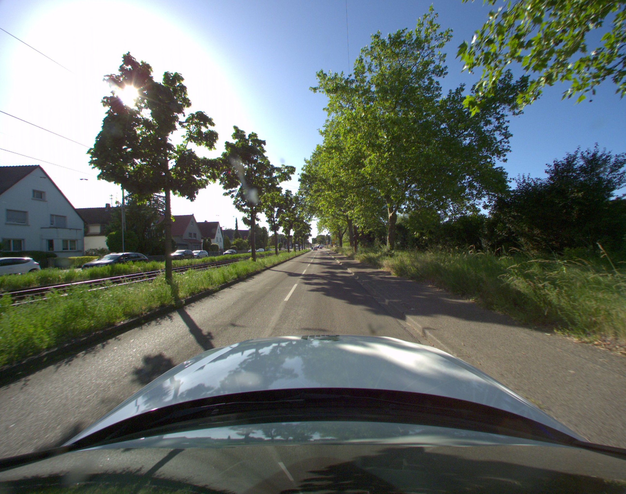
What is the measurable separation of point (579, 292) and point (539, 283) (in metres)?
0.56

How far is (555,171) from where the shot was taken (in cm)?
1000

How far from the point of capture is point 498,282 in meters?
4.83

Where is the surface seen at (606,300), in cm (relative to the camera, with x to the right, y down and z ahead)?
(406, 76, 329)

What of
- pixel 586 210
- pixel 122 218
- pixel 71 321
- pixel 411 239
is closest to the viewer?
pixel 71 321

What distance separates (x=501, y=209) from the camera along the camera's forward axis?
1428cm

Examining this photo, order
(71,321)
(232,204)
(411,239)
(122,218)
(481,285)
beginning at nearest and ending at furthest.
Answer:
(71,321), (481,285), (232,204), (411,239), (122,218)

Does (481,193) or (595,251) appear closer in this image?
(595,251)

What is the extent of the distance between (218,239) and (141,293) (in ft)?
228

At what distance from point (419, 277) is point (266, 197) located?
15654 mm

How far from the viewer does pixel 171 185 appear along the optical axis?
6.50 m

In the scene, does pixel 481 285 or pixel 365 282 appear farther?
pixel 365 282

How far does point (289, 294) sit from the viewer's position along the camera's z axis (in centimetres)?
745

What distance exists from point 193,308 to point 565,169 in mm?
14768

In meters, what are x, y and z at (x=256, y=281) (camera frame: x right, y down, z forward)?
(-2.76, 1.61, 10.68)

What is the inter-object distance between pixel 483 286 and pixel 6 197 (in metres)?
38.5

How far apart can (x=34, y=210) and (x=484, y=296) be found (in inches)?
1556

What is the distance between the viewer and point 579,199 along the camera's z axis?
32.8ft

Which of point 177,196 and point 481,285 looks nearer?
point 481,285

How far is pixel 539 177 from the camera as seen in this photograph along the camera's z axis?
10663 mm

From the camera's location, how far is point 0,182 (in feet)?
78.3

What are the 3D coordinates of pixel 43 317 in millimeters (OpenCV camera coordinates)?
(-4582, 1183, 3923)

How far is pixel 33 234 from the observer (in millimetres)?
24923
